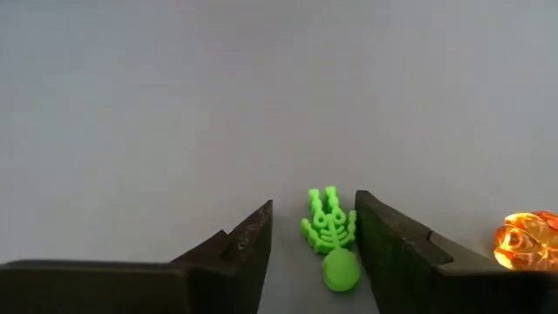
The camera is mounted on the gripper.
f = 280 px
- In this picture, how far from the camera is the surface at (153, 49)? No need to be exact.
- 15cm from the camera.
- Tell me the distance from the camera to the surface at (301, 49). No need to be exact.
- Maybe 14cm.
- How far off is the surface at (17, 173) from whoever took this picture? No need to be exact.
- I'd say 11cm.
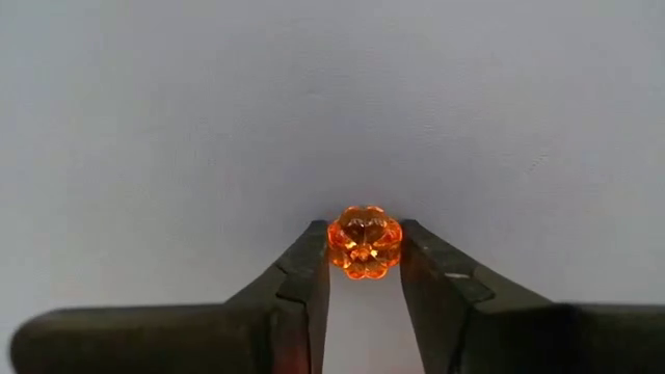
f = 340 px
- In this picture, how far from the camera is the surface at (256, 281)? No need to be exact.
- 7cm from the camera.
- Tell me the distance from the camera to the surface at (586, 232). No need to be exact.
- Maybe 11cm.
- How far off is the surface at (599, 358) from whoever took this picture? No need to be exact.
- I'd say 4cm.
